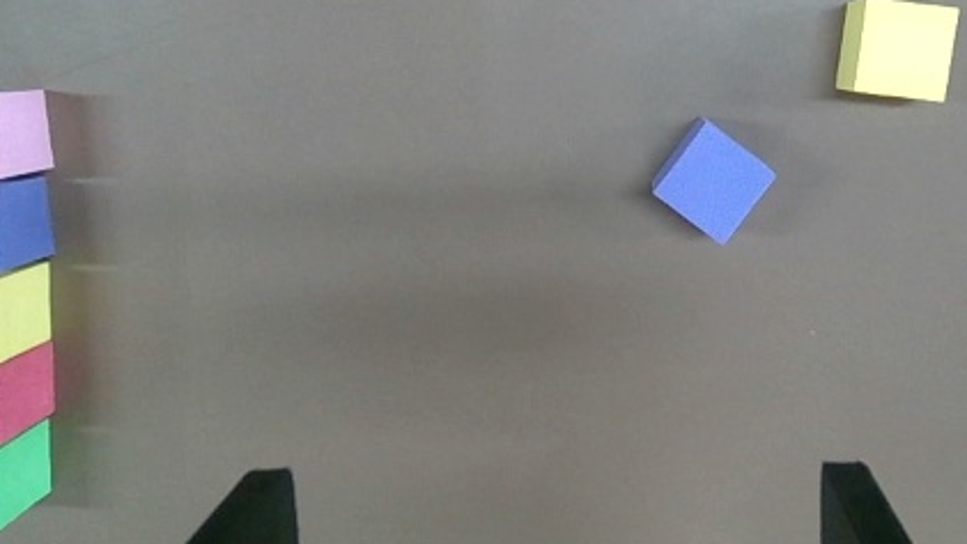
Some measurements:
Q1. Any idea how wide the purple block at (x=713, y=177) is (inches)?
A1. approx. 2.5 inches

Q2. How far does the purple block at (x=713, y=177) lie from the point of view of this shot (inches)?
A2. approx. 23.3 inches

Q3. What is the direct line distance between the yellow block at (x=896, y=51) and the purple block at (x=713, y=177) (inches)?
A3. approx. 5.7 inches

